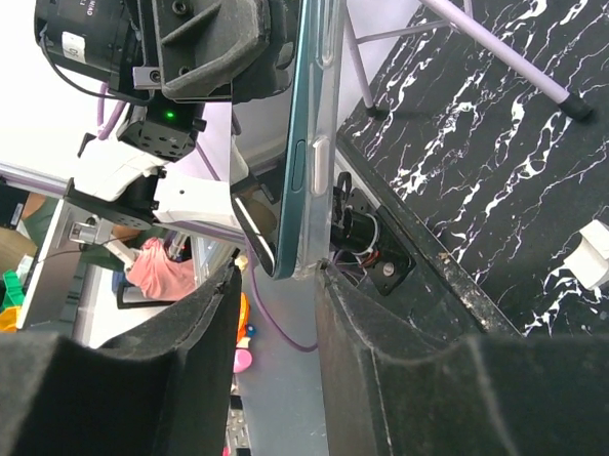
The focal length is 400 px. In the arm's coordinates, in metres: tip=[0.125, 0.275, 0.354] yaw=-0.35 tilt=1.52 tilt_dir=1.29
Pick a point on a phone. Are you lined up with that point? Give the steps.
Phone: at (268, 200)
Going straight down, the gripper lands at: (277, 267)
Gap right in the picture ≈ 0.014 m, ignoring height (the point only appears left of the landing spot because of the viewpoint)
Gap up in the picture ≈ 0.018 m
Picture right, in the arm's axes = (cos(yaw), sin(yaw)) = (cos(-0.35), sin(-0.35)) = (0.939, -0.343)
Picture up, in the arm's axes = (-sin(yaw), cos(yaw)) = (0.343, 0.939)
Move = gap right × picture right + gap up × picture up = 0.014 × (0.939, -0.343) + 0.018 × (0.343, 0.939) = (0.019, 0.012) m
Target = tip + move = (0.125, 0.275) + (0.019, 0.012) = (0.144, 0.287) m
Distance to move = √(0.019² + 0.012²) = 0.022 m
Lined up (within 0.02 m)? 0.022 ≥ 0.02, so no
